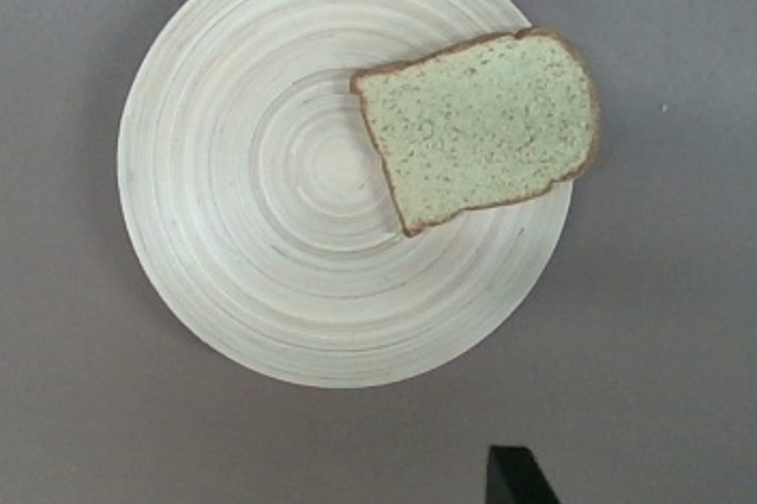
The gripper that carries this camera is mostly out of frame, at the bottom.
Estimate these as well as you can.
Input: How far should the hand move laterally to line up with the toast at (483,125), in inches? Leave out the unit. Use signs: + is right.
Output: 5.2
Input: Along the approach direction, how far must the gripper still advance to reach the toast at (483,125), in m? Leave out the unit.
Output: 0.381
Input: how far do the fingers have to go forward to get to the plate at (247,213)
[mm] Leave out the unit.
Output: 410
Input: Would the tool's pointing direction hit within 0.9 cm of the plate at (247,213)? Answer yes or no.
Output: No.
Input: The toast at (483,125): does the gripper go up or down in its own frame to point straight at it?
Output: up
